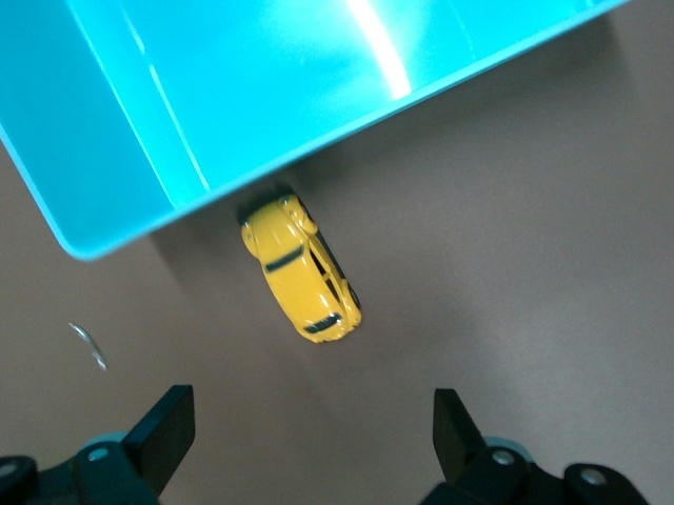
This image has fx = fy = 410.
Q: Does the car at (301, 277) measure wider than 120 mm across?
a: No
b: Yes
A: a: No
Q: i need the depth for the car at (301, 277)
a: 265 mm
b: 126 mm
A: a: 265 mm
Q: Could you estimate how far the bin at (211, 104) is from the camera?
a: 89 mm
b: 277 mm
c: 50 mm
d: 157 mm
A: b: 277 mm
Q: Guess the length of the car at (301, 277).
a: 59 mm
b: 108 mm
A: b: 108 mm
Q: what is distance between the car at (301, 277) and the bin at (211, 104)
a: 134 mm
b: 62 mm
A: a: 134 mm
